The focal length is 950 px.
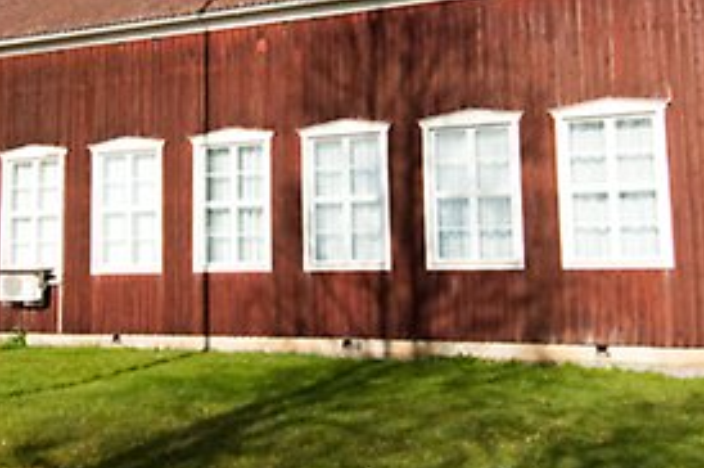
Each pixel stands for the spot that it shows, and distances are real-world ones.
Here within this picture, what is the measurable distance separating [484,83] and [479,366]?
419 cm

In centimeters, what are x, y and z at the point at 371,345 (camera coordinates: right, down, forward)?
(28, 170, 1471)

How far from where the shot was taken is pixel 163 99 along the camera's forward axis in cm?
1640

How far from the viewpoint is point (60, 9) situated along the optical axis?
1848 cm

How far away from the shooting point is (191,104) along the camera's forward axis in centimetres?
1619

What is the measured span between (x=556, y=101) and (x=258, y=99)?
490 cm

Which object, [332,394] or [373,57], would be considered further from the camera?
[373,57]

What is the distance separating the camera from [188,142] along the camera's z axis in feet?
52.9

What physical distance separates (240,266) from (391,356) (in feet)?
9.82

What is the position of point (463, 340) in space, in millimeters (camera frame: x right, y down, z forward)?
(1624, 1557, 14202)

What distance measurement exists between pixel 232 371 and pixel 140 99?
5.83 metres

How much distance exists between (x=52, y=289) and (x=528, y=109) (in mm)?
8966

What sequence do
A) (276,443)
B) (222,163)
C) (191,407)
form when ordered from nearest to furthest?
1. (276,443)
2. (191,407)
3. (222,163)

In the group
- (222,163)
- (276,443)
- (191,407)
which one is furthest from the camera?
(222,163)

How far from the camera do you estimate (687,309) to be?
13.0 m

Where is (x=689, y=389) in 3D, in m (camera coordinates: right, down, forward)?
(4.03, 1.85, 11.80)

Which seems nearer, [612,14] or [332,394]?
[332,394]

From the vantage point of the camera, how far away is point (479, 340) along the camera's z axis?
14.1m

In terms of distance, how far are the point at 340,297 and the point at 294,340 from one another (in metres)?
1.05

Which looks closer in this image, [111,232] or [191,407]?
[191,407]

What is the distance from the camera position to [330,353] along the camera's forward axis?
14.9 metres

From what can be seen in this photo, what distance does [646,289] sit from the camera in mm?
13250

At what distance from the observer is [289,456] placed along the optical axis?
8.42 meters
